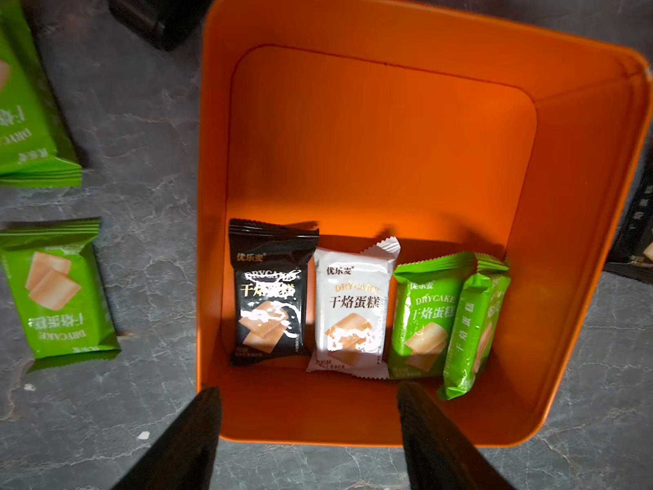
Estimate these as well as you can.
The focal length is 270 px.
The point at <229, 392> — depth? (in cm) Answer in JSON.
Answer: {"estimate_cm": 15.7}
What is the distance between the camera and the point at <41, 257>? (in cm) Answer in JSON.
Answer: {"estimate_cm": 14.3}
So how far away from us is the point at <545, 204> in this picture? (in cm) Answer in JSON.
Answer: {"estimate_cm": 16.5}
